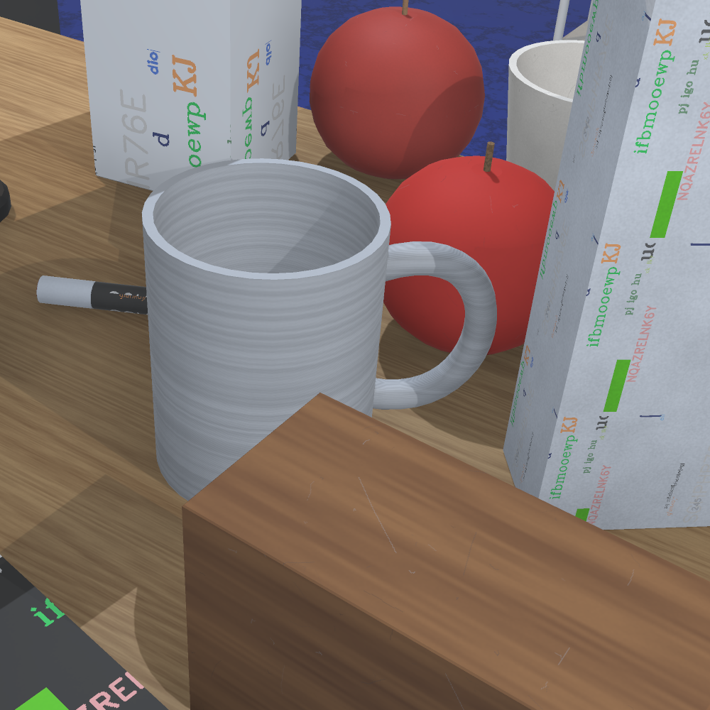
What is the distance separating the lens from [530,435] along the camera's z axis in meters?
0.318

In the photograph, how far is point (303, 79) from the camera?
7.599 feet

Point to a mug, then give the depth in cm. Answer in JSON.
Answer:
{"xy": [284, 323], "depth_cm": 27.4}

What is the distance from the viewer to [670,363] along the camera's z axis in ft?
0.935

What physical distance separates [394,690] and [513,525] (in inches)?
1.61

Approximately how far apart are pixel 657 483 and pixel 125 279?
0.728 feet

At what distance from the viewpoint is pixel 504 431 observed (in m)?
0.358

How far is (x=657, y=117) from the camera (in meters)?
0.241

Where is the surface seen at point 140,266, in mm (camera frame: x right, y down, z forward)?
(-87, -36, 427)

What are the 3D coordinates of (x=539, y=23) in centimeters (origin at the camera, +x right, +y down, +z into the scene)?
(48.1, -86.6, 273.3)

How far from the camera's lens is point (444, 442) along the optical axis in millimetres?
351

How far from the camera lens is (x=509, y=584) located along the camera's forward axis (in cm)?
20.1

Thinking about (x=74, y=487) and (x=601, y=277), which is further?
(x=74, y=487)

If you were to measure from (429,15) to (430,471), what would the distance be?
1.014 feet

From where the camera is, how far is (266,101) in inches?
18.54

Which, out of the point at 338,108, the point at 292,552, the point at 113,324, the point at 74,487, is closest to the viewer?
the point at 292,552

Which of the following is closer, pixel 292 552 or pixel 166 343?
pixel 292 552

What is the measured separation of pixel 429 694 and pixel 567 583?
0.112 ft
